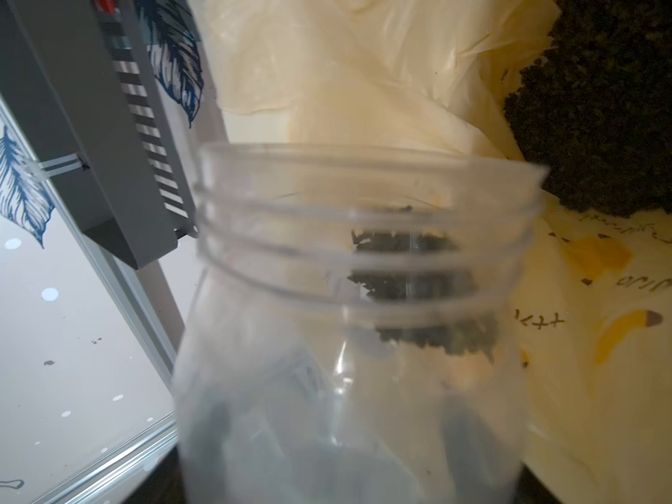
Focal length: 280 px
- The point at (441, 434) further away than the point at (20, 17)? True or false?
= false
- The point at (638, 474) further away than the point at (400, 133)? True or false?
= false
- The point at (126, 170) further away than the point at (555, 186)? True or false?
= false
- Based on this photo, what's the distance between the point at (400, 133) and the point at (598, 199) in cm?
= 19.9
